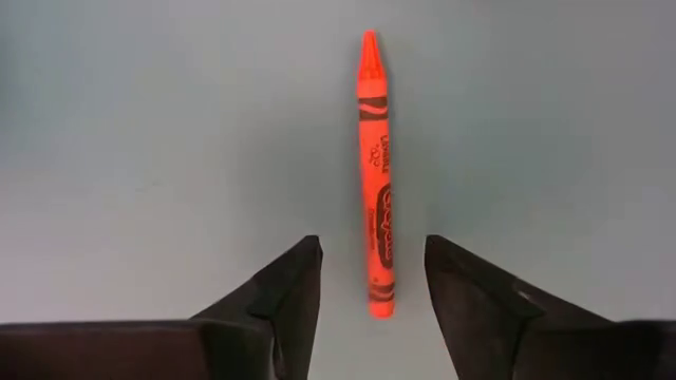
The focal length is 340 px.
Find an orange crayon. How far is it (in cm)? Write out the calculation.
Location: (375, 179)
Edge pixels: (369, 31), (382, 317)
Span in pixels = √((382 - 369)² + (317 - 31)²) = 286 px
Real span ≈ 9.0 cm
Depth = focal length · real span / span in pixels = 340 · 9.0 / 286 = 10.7 cm
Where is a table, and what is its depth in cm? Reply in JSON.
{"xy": [137, 137], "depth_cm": 11.2}
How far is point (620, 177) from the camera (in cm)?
9.4
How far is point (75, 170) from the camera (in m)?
0.119
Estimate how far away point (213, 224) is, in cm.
11.6
